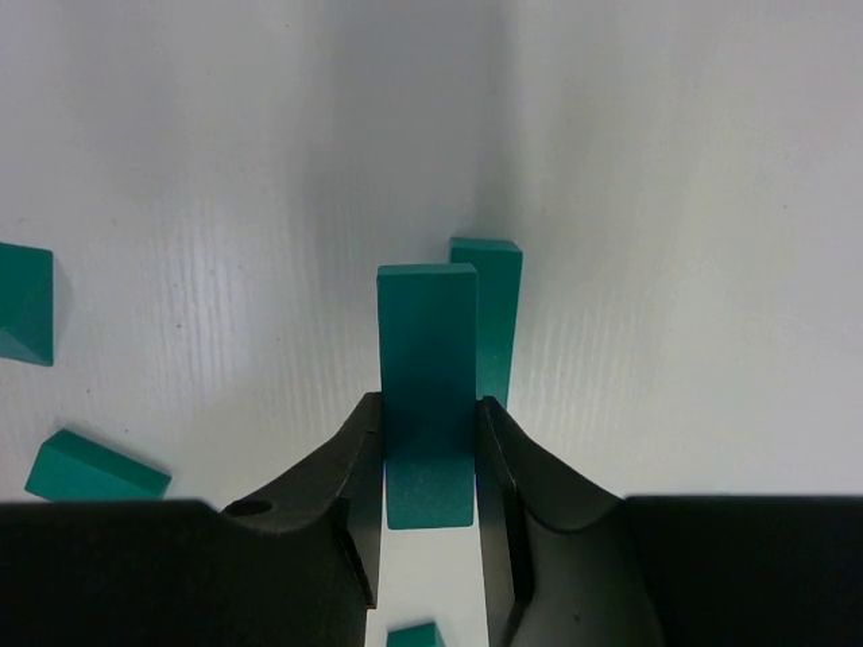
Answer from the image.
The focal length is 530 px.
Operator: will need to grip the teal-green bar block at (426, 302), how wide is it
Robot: 2.4cm
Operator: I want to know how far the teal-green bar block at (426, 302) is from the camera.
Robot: 13.5cm
